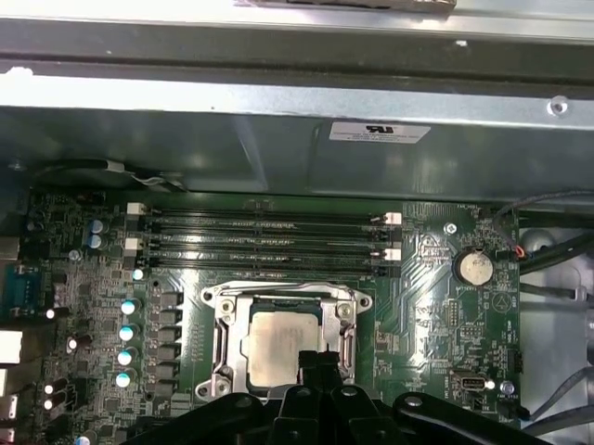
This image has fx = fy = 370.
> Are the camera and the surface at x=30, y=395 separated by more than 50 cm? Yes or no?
no
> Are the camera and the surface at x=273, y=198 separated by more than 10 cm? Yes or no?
yes
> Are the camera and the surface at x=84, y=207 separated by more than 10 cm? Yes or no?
yes
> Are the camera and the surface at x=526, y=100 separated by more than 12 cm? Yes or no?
no
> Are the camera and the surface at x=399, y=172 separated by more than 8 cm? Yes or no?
yes
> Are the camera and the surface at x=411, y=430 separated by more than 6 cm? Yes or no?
yes
